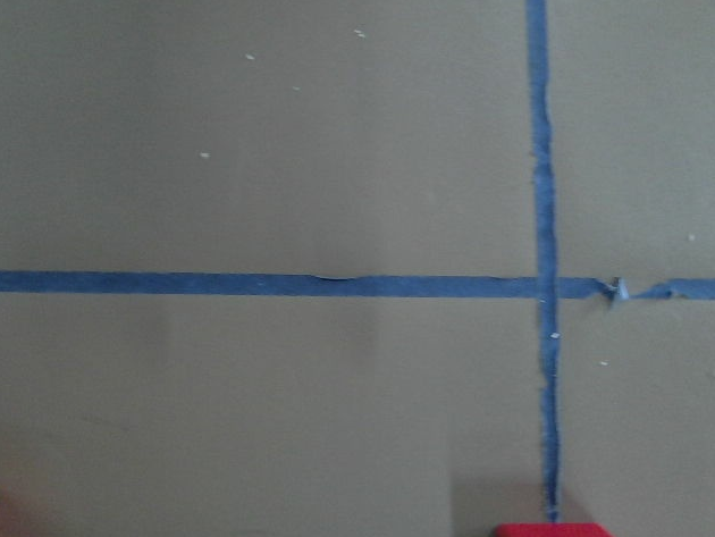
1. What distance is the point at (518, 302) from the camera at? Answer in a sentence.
Along the camera's viewing axis, the point at (518, 302) is 0.25 m out.
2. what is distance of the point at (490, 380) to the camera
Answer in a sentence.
The point at (490, 380) sits 0.25 m from the camera.
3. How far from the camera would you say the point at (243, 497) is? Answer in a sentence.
The point at (243, 497) has a depth from the camera of 0.25 m.
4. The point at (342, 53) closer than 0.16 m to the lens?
no
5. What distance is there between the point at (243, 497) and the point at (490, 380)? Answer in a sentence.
The direct distance between the point at (243, 497) and the point at (490, 380) works out to 0.13 m.
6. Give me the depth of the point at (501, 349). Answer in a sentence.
The depth of the point at (501, 349) is 0.25 m.
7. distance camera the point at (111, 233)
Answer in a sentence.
From the viewpoint of this photo, the point at (111, 233) is 0.25 m away.
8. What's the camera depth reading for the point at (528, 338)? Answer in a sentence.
Relative to the camera, the point at (528, 338) sits at a depth of 0.25 m.
